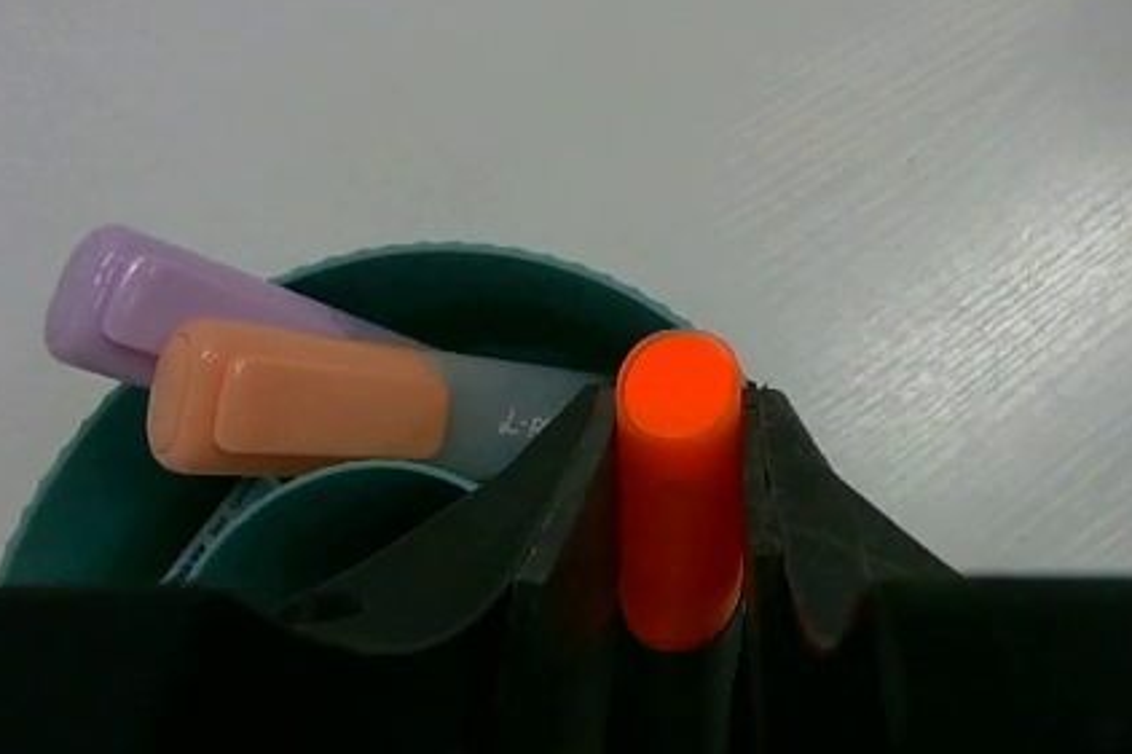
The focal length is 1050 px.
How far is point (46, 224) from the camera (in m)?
0.296
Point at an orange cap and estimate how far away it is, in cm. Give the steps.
Pixel: (680, 382)
Endpoints: (680, 331), (680, 650)
Span in the image = 650 − 331 = 319 px
True span ≈ 4.2 cm
Depth = focal length × true span / span in the image = 1050 × 4.2 / 319 = 13.8 cm
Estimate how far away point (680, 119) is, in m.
0.304
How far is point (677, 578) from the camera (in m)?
0.133
